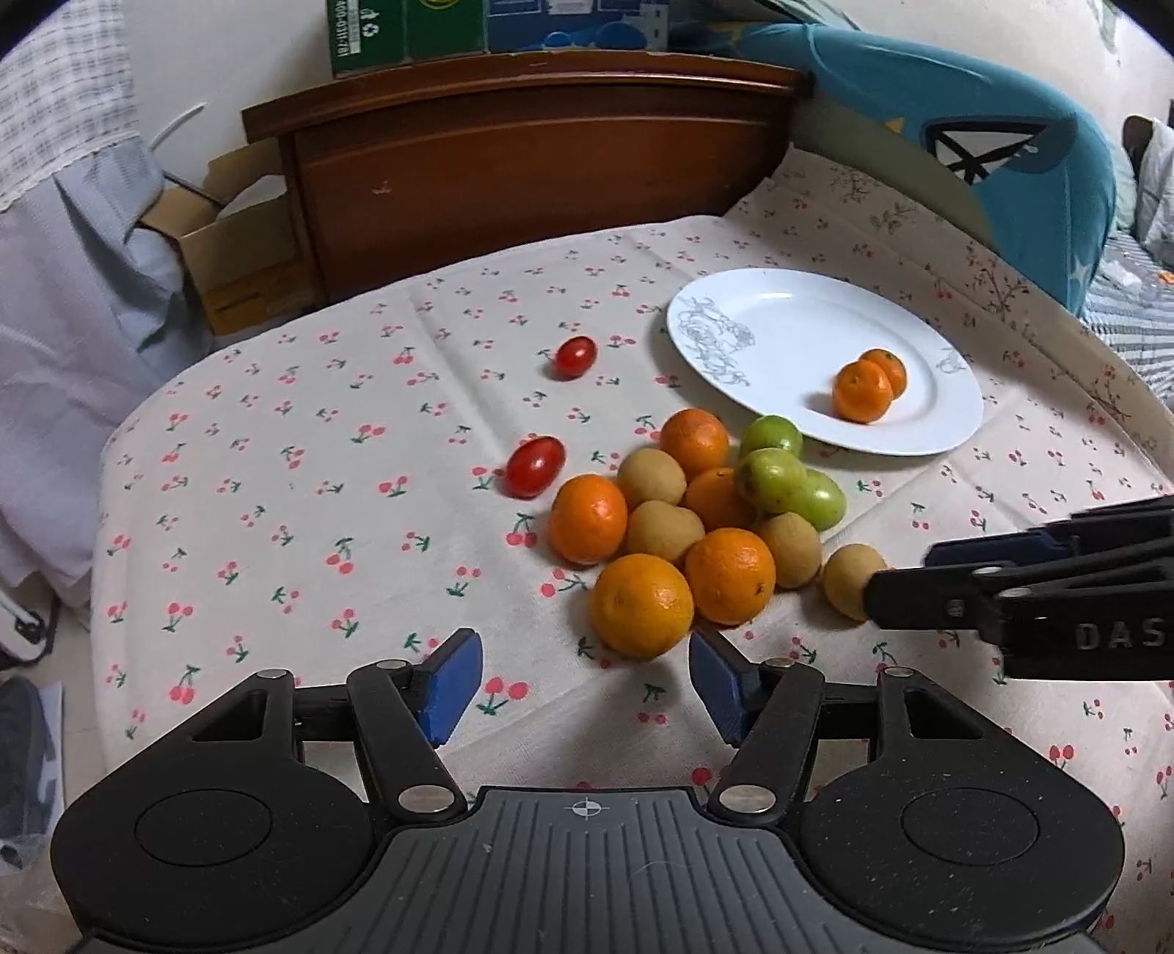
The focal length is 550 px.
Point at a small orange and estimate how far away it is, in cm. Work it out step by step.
Location: (588, 511)
Endpoints: (578, 564), (598, 475)
Size in pixels = sqrt((598 - 578)**2 + (564 - 475)**2) = 91 px
Actual size ~ 3.4 cm
Depth = focal length * actual size / size in pixels = 550 * 3.4 / 91 = 20.5 cm
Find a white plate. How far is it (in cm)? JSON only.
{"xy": [768, 336], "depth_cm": 32.2}
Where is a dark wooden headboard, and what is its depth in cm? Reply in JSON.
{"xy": [422, 166], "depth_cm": 35.4}
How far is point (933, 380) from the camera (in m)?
0.29
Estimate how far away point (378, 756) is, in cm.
6.9
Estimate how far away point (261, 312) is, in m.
0.49
